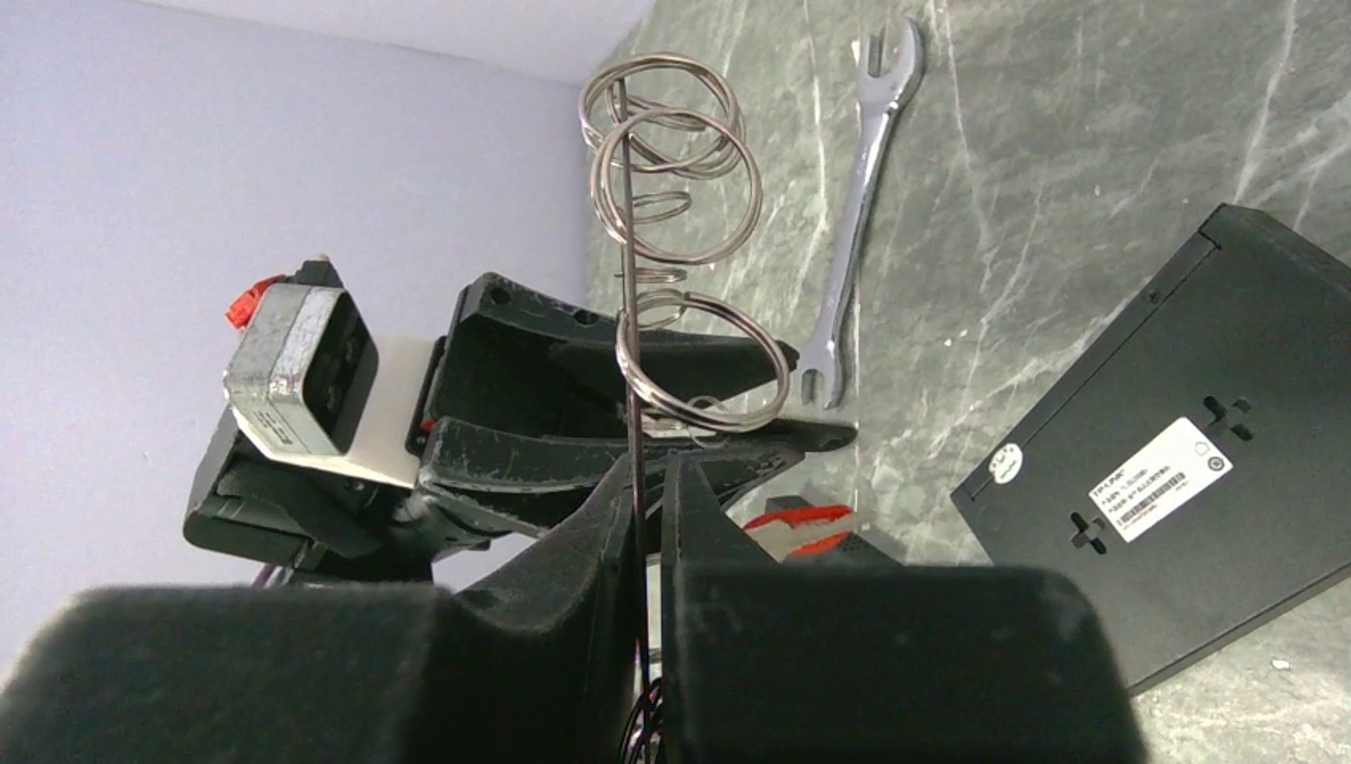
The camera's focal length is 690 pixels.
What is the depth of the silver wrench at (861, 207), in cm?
39.7
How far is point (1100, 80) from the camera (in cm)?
27.9
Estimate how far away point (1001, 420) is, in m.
0.323
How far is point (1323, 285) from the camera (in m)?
0.196
